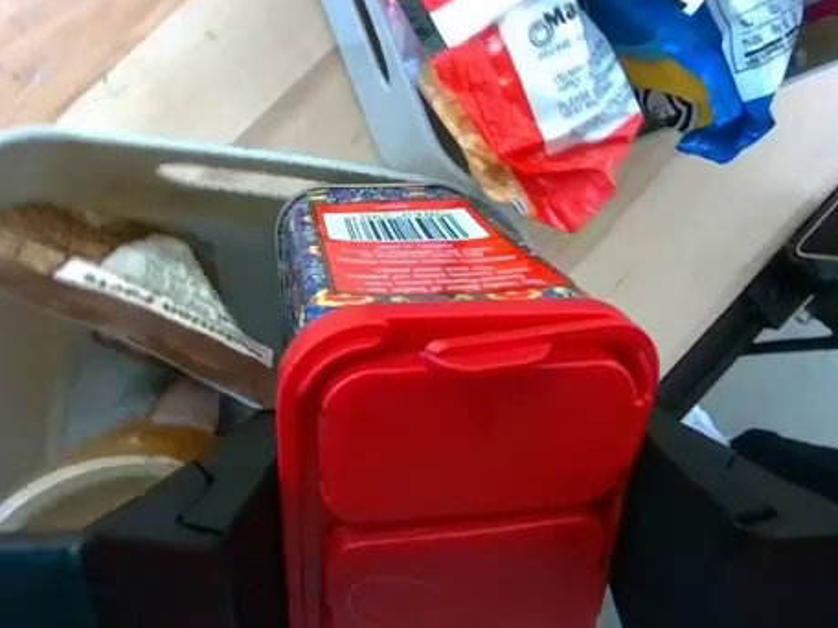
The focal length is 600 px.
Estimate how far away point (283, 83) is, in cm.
20.3
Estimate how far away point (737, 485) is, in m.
0.067
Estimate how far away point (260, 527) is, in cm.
7.2
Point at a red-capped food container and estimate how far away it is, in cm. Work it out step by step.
Pixel: (467, 381)
Edges: (278, 406), (649, 406)
Apparent size = 649 − 278 = 371 px
Actual size ≈ 4.5 cm
Distance from the camera = focal length × actual size ÷ apparent size = 600 × 4.5 ÷ 371 = 7.3 cm
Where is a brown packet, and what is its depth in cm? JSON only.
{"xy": [92, 267], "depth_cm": 10.5}
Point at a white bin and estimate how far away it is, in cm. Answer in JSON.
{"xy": [15, 388], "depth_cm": 18.4}
